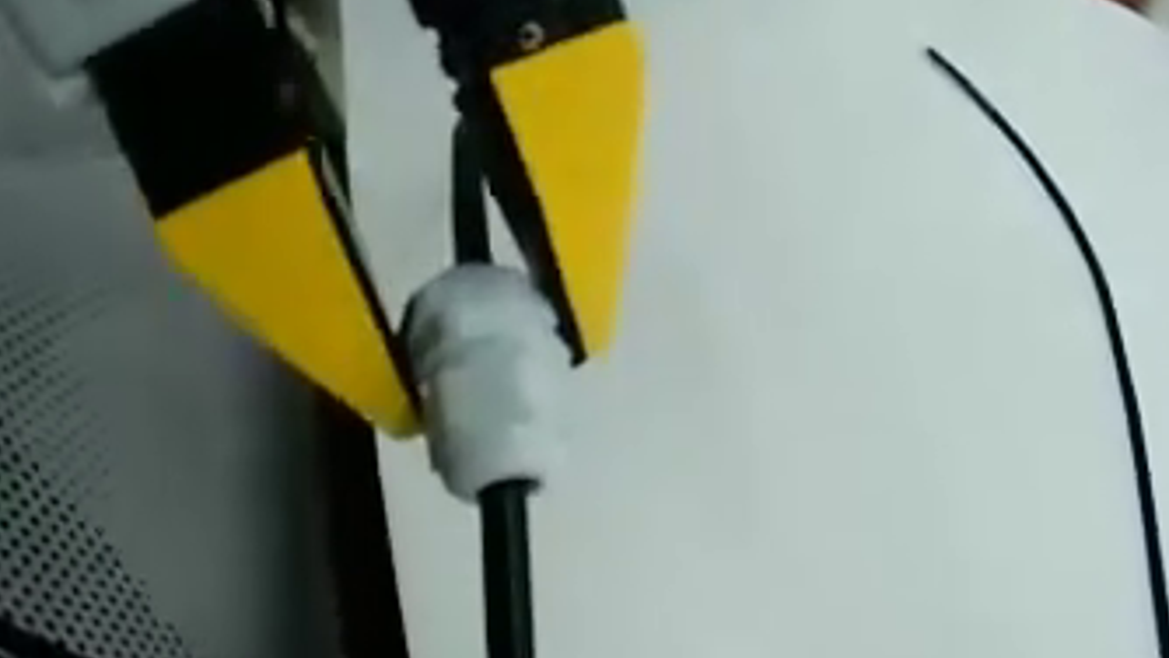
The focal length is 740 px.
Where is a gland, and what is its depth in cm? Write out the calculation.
Location: (470, 372)
Endpoints: (419, 394), (569, 361)
Apparent size = √((569 − 419)² + (394 − 361)²) = 154 px
Actual size ≈ 2.2 cm
Depth = focal length × actual size ÷ apparent size = 740 × 2.2 ÷ 154 = 10.6 cm
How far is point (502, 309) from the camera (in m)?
0.10
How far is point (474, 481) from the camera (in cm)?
9.9
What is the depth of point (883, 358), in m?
0.26
